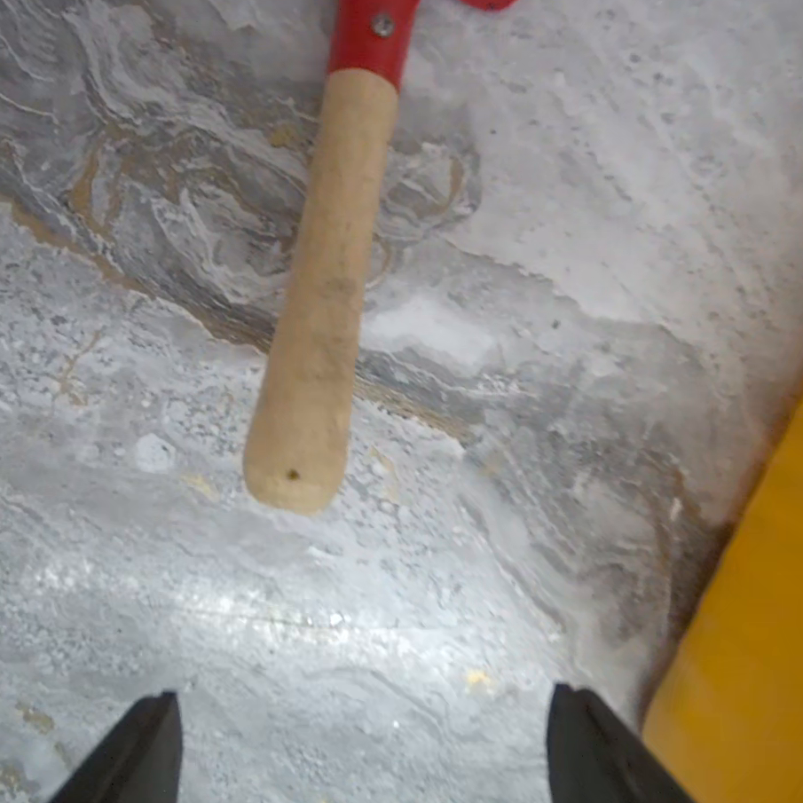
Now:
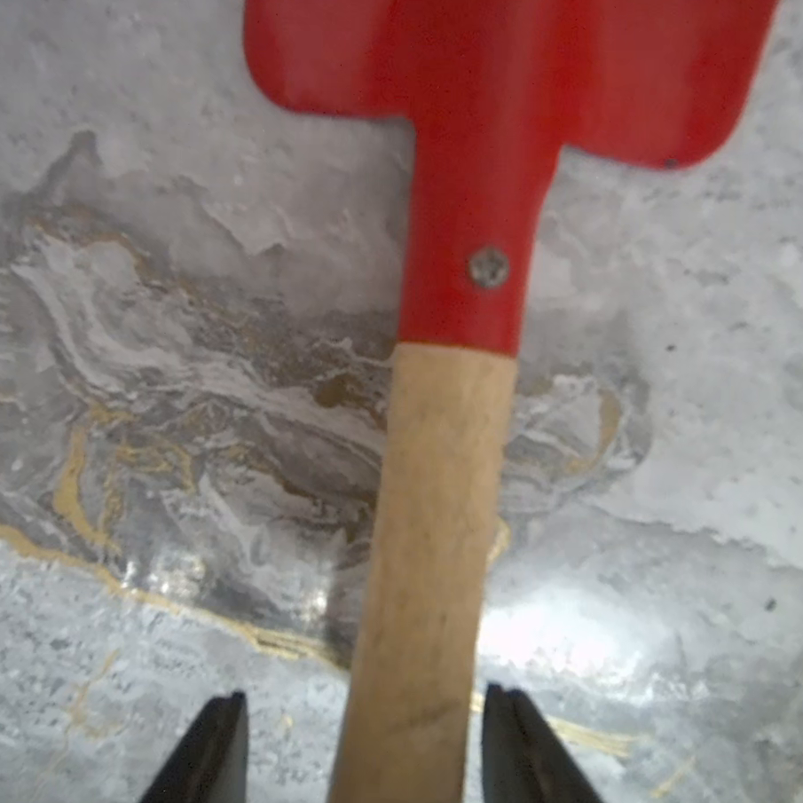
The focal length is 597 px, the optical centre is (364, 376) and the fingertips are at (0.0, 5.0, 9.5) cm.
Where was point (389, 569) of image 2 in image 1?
[315, 199]
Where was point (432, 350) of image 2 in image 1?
[347, 71]
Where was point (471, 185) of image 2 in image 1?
out of view
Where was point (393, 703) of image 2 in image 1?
[316, 273]
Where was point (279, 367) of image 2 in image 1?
[244, 113]
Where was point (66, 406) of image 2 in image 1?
[89, 124]
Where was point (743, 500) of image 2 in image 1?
[538, 245]
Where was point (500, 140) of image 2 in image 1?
out of view
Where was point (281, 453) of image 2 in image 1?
[240, 178]
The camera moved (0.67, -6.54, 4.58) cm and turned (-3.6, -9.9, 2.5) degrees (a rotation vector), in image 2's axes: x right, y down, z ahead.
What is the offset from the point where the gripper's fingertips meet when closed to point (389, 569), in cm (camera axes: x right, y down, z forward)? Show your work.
In image 1: (315, 199)
Lens distortion: small
With the camera's turn undone = (315, 199) rotated by (3.6, 9.9, -2.5) degrees = (410, 157)
Shift in y = 157 - 569 = -412 px
Pixels from centre = 157 - 376 = -219 px
Depth = (focal length * move down - pixels from centre * move ahead) / shift = (597 * (-6.54) - (-219) * 4.58) / (-412) = (-3904.38 - (-1003.02)) / (-412) = -2901.36 / (-412) = 7.0 cm
Right of the camera ≈ 0.3 cm
Down from the camera ≈ 2.1 cm
From the fingertips = (right, down, depth) - fingertips = (0.3, 2.1, 7.0) - (0.0, 5.0, 9.5) = (0.3, -2.9, -2.5) cm
Would the fingertips close on that exact spot? no
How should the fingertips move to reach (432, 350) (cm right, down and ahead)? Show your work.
In image 1: (347, 71)
Lens distortion: small, but non-square pixels can throw off triangulation
Estimated depth ≈ 7.7 cm
Right of the camera = (x - centre x) * depth / focal length = (432 - 364) * 7.7 / 597 = 0.9 cm
Down from the camera = (y - centre y) * depth / focal length = (350 - 376) * 7.7 / 597 = -0.3 cm
From the fingertips = (right, down, depth) - fingertips = (0.9, -0.3, 7.7) - (0.0, 5.0, 9.5) = (0.9, -5.3, -1.8) cm
Would the fingertips close on that exact spot? no
